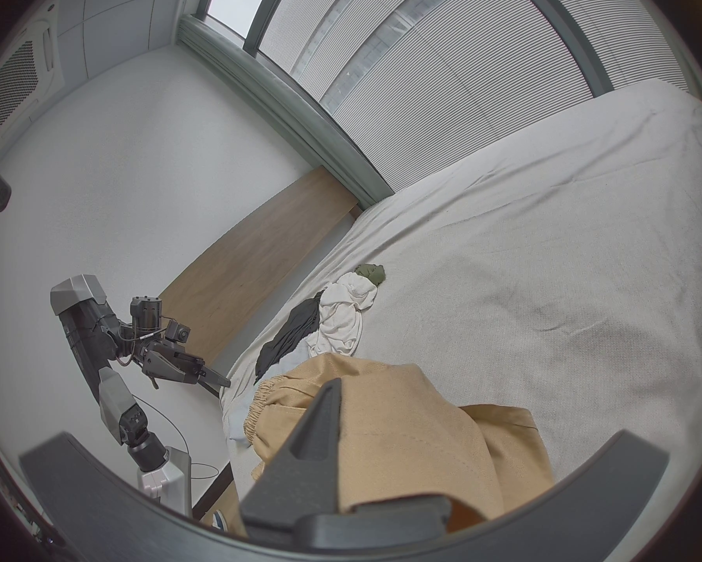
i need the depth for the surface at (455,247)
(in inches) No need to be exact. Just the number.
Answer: 16
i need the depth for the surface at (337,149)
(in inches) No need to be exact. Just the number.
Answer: 45
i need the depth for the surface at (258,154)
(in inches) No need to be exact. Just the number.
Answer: 45
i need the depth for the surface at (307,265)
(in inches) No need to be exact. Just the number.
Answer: 47
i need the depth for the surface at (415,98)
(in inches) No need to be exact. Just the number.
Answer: 33
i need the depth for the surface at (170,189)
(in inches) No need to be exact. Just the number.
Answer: 32
